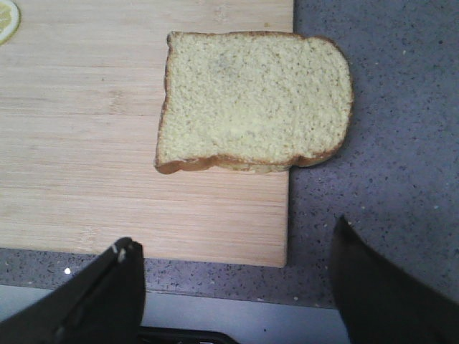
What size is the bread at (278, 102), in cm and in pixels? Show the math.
Physical size: about 13.9 cm
Opposite edges: (164, 102), (351, 102)
Apparent size = 351 - 164 = 187 px
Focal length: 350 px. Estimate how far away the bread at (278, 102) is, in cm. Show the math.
Depth = focal length * physical size / apparent size = 350 * 13.9 / 187 = 26.0 cm
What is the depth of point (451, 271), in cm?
24.5
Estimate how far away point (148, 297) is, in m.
0.258
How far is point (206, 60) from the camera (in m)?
0.281
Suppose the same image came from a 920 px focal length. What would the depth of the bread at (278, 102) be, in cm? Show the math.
Depth = focal length * physical size / apparent size = 920 * 13.9 / 187 = 68.4 cm
